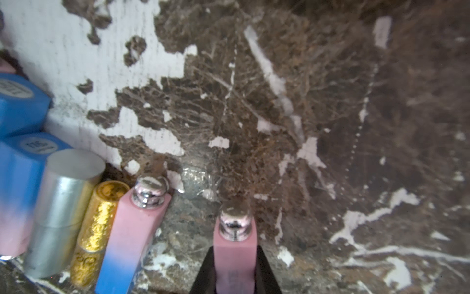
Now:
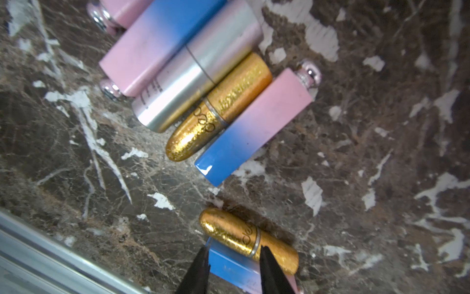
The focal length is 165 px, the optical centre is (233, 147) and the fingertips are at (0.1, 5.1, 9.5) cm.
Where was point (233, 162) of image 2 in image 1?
[124, 280]
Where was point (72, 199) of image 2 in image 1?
out of view
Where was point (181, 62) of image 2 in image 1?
[36, 230]
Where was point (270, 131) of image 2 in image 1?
[135, 251]
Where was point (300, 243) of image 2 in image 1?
out of view
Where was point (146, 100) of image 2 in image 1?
[29, 263]
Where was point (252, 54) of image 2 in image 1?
[93, 194]
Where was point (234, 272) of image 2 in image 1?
out of view
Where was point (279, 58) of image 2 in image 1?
[135, 168]
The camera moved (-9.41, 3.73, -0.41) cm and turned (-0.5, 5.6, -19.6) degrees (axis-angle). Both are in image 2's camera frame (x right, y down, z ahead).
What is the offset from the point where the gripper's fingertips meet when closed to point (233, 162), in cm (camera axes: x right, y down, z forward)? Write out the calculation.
Same point in image 1: (124, 280)
Lens distortion: small
With the camera's turn undone = (124, 280) rotated by (0.5, -5.6, 19.6) degrees = (57, 239)
Parallax in x = 57 - 233 = -176 px
Pixels from centre = 57 - 233 = -176 px
Depth = (focal length * move right - pixels from centre * move ahead) / parallax = (165 * (-9.41) - (-176) * (-0.41)) / (-176) = (-1552.65 - 72.16) / (-176) = -1624.81 / (-176) = 9.2 cm
Right of the camera = (x - centre x) * depth / focal length = (233 - 233) * 9.2 / 165 = 0.0 cm
Down from the camera = (y - centre y) * depth / focal length = (162 - 147) * 9.2 / 165 = 0.8 cm
From the fingertips = (right, down, depth) - fingertips = (0.0, 0.8, 9.2) - (0.1, 5.1, 9.5) = (-0.1, -4.3, -0.3) cm
Between the fingers? no
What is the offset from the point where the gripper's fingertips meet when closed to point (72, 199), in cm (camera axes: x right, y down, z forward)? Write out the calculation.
Same point in image 1: out of view, so can't triangulate
Depth ~ 13.2 cm
Right of the camera ~ -12.9 cm
Down from the camera ~ 3.9 cm
From the fingertips = (right, down, depth) - fingertips = (-12.9, 3.9, 13.2) - (0.1, 5.1, 9.5) = (-13.0, -1.2, 3.7) cm
Between the fingers? no
